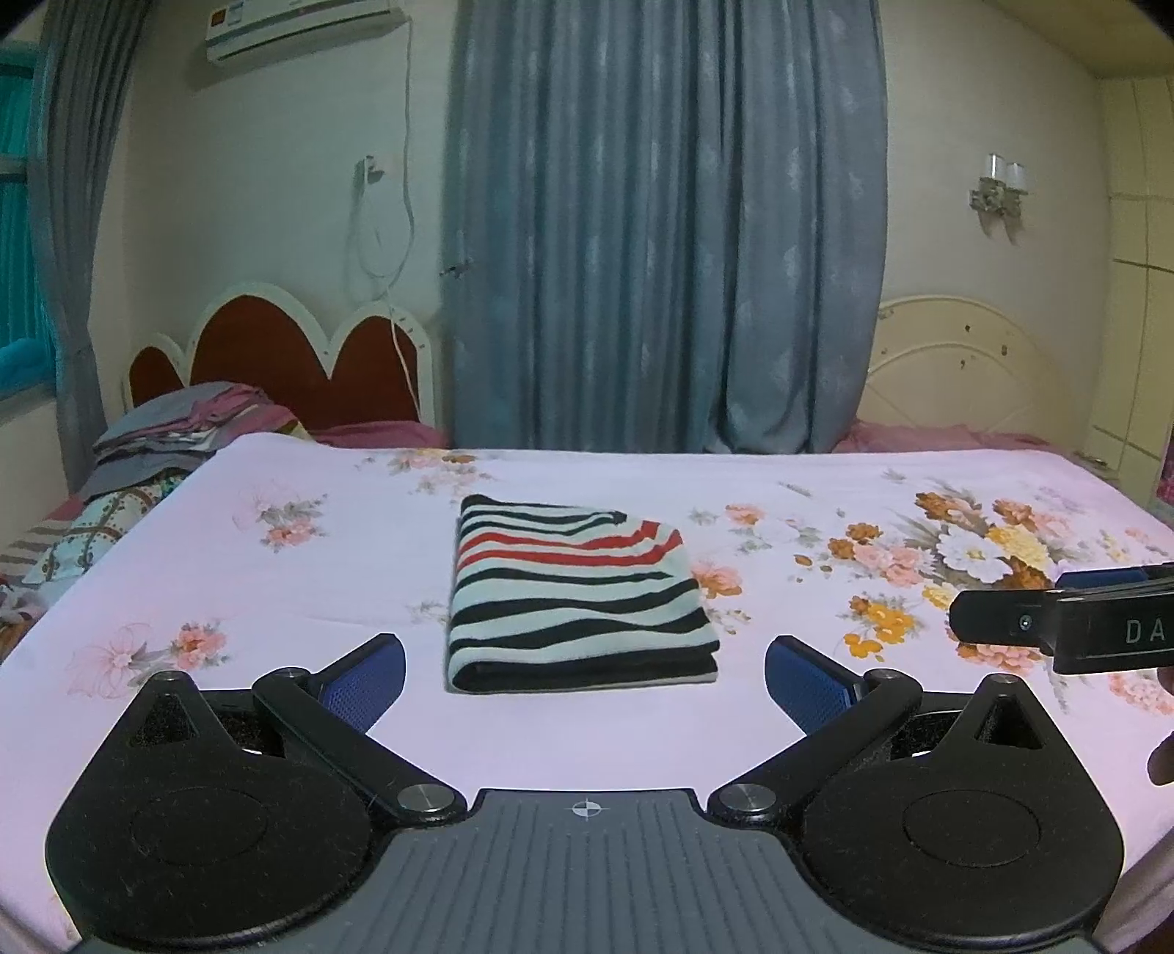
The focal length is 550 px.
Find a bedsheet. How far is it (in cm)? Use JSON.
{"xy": [291, 551], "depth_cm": 54.2}
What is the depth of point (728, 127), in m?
1.563
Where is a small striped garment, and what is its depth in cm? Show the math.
Pixel: (564, 597)
Endpoints: (452, 592), (704, 611)
Apparent span = sqrt((704 - 452)^2 + (611 - 592)^2) = 253 px
Actual span: about 20.0 cm
Distance from the camera = focal length * actual span / apparent span = 550 * 20.0 / 253 = 43.5 cm
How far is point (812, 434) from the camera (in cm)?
194.3
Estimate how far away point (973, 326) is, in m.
1.917
